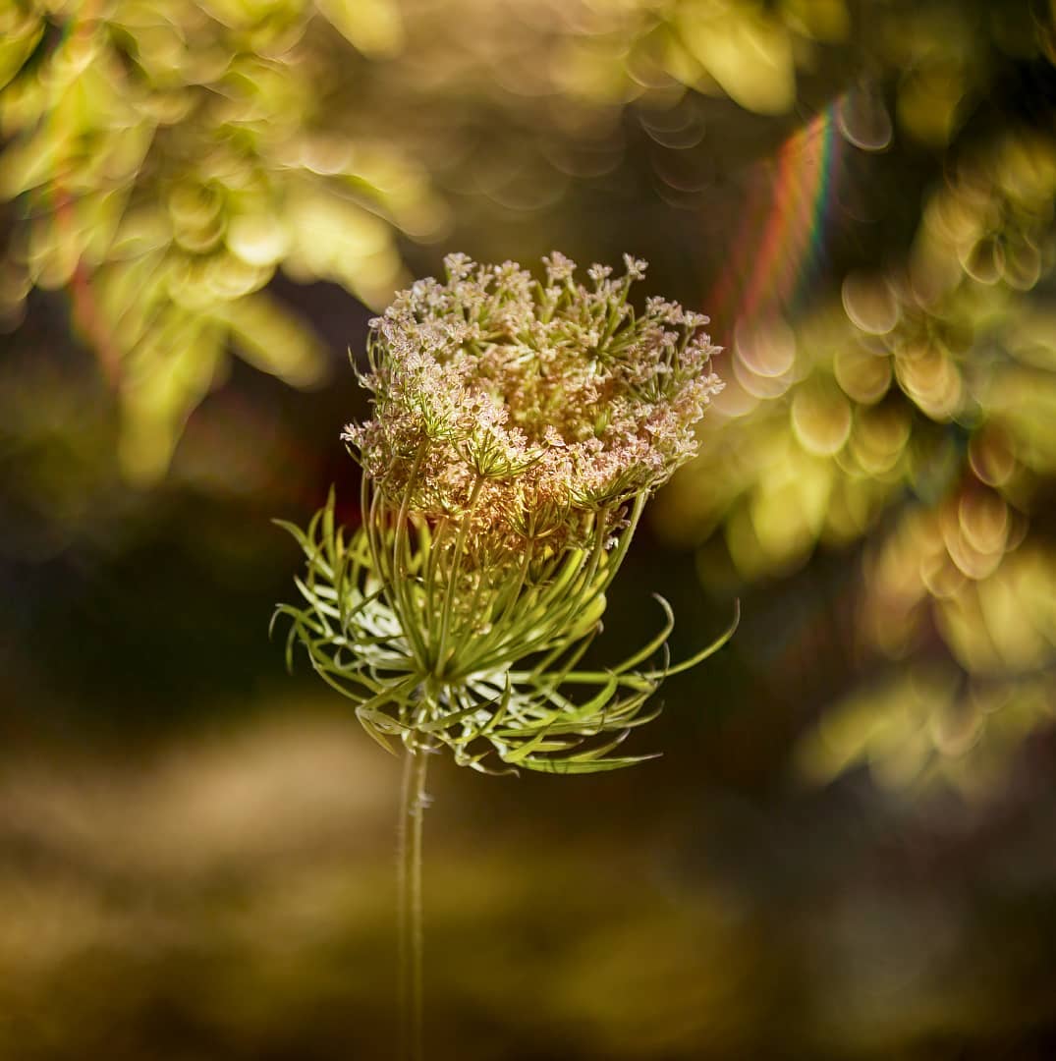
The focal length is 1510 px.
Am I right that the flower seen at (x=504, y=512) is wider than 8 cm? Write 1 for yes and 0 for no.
0
